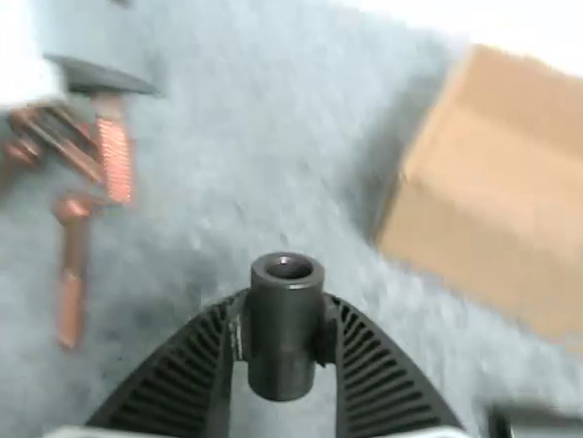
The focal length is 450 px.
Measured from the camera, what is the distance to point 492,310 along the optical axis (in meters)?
0.214

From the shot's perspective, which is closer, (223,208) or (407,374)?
(407,374)

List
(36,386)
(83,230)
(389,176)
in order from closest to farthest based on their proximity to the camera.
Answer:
(36,386) → (83,230) → (389,176)

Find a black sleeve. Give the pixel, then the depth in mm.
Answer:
(285,322), 109 mm

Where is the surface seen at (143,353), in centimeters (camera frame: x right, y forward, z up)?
(-6.0, 18.3, -5.4)

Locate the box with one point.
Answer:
[514,219]

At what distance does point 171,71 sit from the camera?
0.306 metres

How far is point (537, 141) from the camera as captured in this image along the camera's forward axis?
300 mm

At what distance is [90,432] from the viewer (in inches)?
2.84

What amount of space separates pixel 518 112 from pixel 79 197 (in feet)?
0.901

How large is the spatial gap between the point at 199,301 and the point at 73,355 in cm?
5.2

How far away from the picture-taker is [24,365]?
17.5cm

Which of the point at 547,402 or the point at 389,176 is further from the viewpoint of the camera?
the point at 389,176

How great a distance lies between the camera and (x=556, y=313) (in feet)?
0.641

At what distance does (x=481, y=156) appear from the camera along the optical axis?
0.285 meters

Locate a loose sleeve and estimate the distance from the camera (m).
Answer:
(538, 431), 0.168 m

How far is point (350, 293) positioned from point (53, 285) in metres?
0.132

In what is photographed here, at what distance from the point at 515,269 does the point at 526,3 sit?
285 mm

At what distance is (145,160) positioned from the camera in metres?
0.250

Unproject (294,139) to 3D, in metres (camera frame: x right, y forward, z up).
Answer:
(0.002, 0.277, 0.050)
